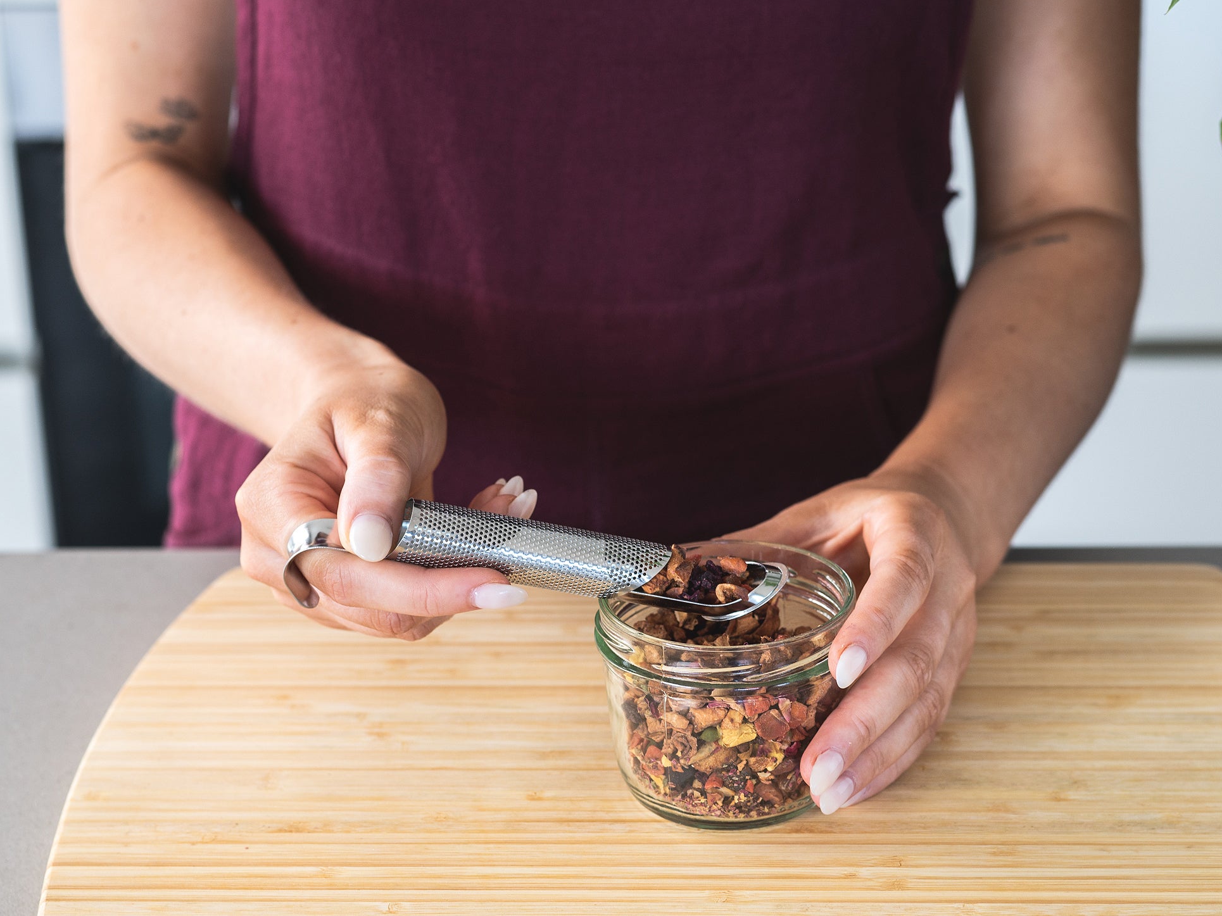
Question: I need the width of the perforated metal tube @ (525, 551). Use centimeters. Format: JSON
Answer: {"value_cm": 2.1}

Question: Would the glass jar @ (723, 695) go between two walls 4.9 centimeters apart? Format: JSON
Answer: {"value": false}

